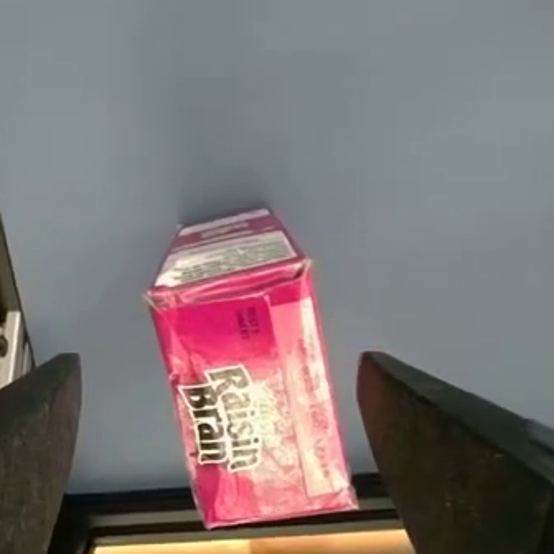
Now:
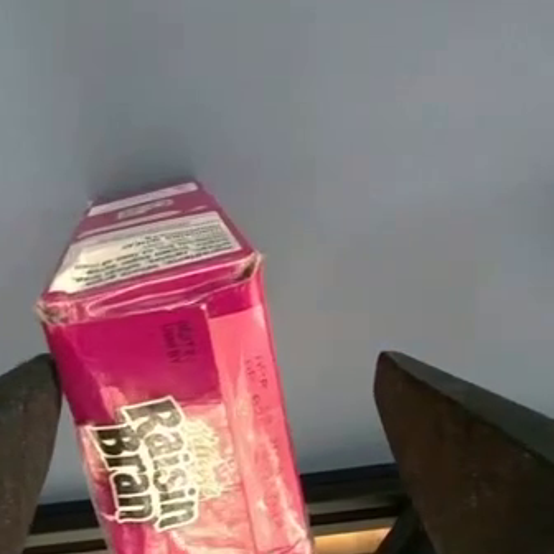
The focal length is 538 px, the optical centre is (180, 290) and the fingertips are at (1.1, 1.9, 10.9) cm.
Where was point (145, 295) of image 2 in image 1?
[224, 288]
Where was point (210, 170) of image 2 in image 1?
[279, 199]
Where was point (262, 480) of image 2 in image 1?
[312, 435]
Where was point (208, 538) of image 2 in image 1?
[269, 480]
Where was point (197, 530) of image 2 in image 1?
[260, 473]
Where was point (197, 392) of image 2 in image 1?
[261, 362]
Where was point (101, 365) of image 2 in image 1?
[192, 338]
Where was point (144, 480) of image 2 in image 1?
[220, 429]
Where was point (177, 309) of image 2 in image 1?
[247, 299]
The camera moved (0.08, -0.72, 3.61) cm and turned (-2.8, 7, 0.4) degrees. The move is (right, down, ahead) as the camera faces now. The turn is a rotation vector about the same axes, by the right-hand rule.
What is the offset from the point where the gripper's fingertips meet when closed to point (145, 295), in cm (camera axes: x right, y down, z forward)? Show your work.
Match in image 1: (224, 288)
Lens distortion: small
With the camera's turn undone = (224, 288) rotated by (2.8, -7, -0.4) degrees = (158, 262)
Disparity in y = 262 - 295 = -33 px
Pixels from centre = 262 - 290 = -28 px
Depth = (focal length * move down - pixels from centre * move ahead) / disparity = (538 * (-0.72) - (-28) * 3.61) / (-33) = (-387.36 - (-101.08)) / (-33) = -286.28 / (-33) = 8.7 cm
Right of the camera = (x - centre x) * depth / focal length = (145 - 180) * 8.7 / 538 = -0.6 cm
Down from the camera = (y - centre y) * depth / focal length = (295 - 290) * 8.7 / 538 = 0.1 cm
Offset = (right, down, depth) - fingertips = (-0.6, 0.1, 8.7) - (1.1, 1.9, 10.9) = (-1.7, -1.8, -2.2) cm
If I closed now, would that point be between the fingertips? no
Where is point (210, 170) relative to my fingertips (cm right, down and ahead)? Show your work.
Match in image 1: (279, 199)
Lens distortion: small
With the camera's turn undone = (279, 199) rotated by (2.8, -7, -0.4) degrees = (212, 173)
Disparity in y = 173 - 170 = 3 px, too small to triangulate
Depth ≈ 20.3 cm
Right of the camera = (x - centre x) * depth / focal length = (210 - 180) * 20.3 / 538 = 1.1 cm
Down from the camera = (y - centre y) * depth / focal length = (170 - 290) * 20.3 / 538 = -4.5 cm
Offset = (right, down, depth) - fingertips = (1.1, -4.5, 20.3) - (1.1, 1.9, 10.9) = (0.0, -6.4, 9.4) cm
If I closed now, would that point be between the fingertips? no
